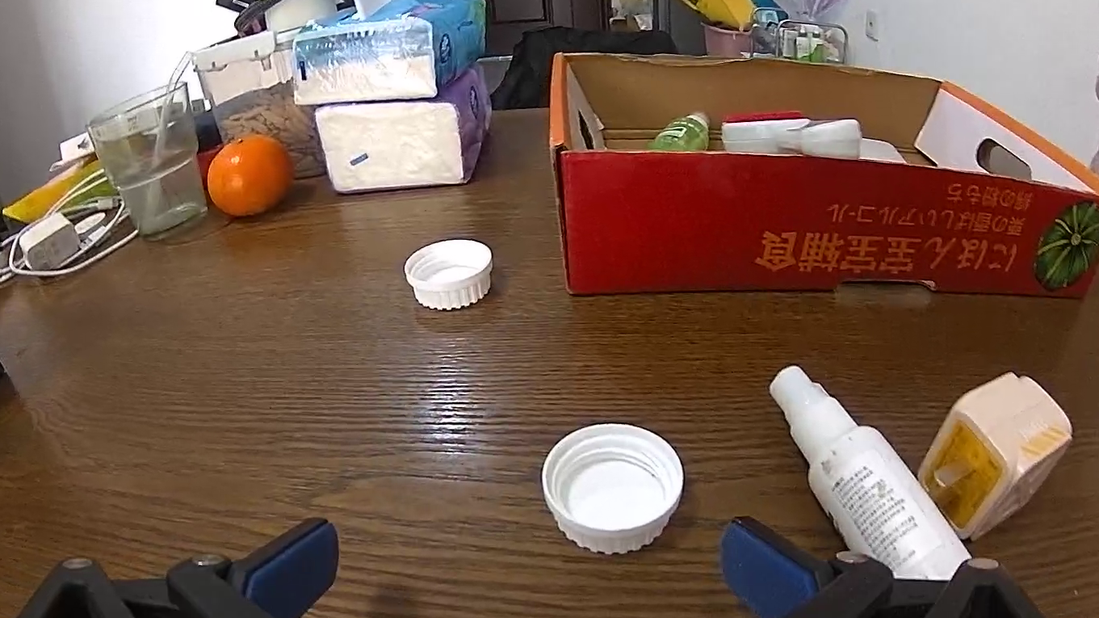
If a robot asked for the leftmost of the larger white cap seen at (614, 486) and the cream plug adapter picked the larger white cap seen at (614, 486), did it make a mistake? -> no
If a detector's box for the white spray bottle seen at (866, 478) landed squarely on the larger white cap seen at (614, 486), is the box displaced to the left or right of where it belongs? -> left
Does dragging the red cardboard box seen at (818, 224) rightward take it away from the middle of the image? -> yes
Suppose the image is mirrored across its vertical midline. Is the cream plug adapter then left or right of centre? -> left
If the white spray bottle seen at (866, 478) were shoved to the right across the picture, would it head toward the middle or the edge? -> the edge
